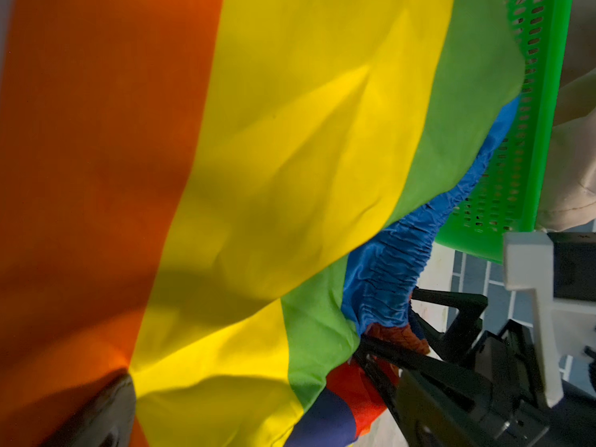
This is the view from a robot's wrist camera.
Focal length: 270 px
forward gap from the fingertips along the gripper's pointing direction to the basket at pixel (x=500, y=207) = 17.3 cm
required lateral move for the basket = right
